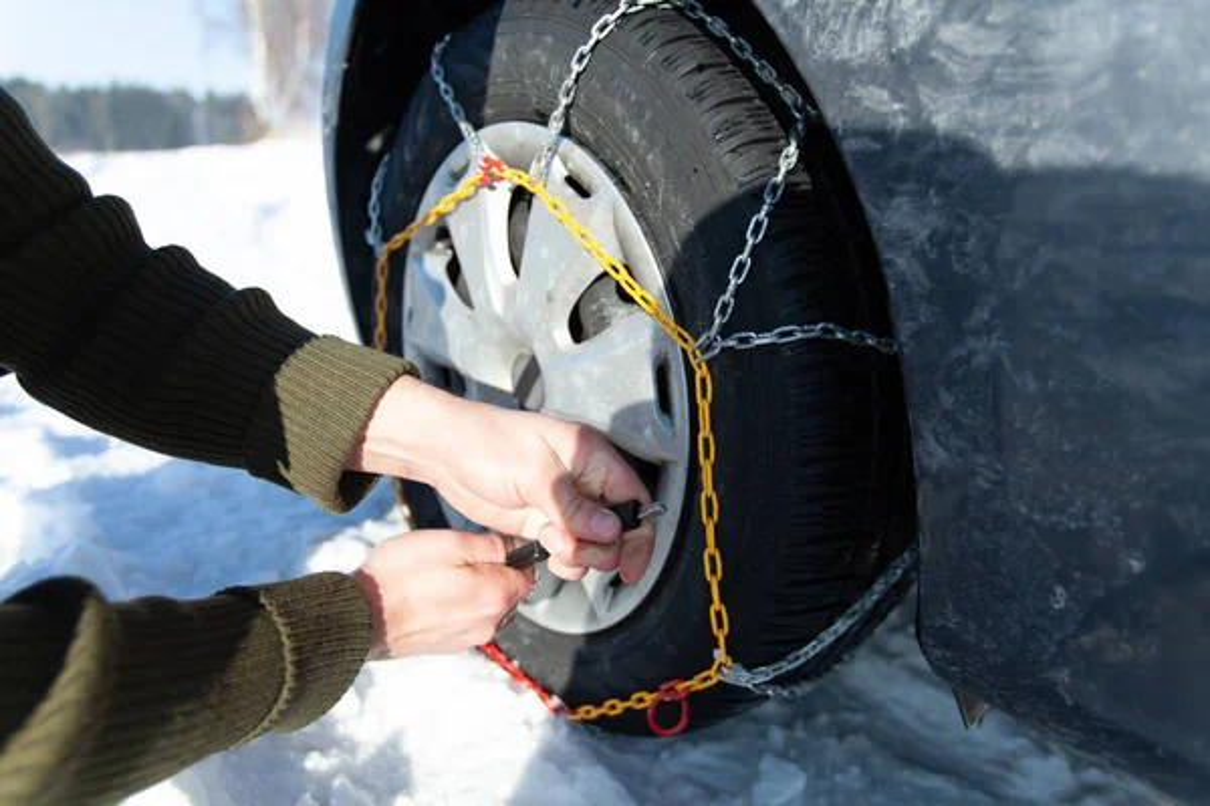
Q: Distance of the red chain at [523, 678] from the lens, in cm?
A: about 116.8 centimetres
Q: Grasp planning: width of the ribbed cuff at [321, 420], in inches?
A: about 4.1 inches
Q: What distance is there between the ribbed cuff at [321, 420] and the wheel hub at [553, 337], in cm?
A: about 19.6 centimetres
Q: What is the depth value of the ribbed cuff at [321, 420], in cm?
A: about 97.4 centimetres
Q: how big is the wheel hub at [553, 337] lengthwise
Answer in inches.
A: about 14.5 inches
